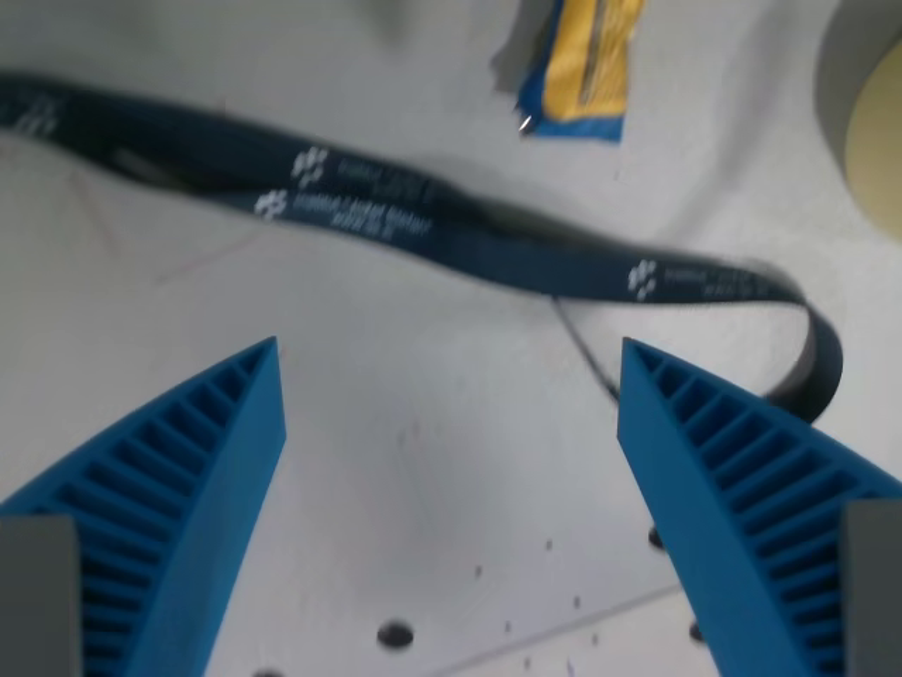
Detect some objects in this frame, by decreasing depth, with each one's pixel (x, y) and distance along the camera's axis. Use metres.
black lanyard: [289, 179]; 0.323 m
yellow blue snack wrapper: [577, 86]; 0.288 m

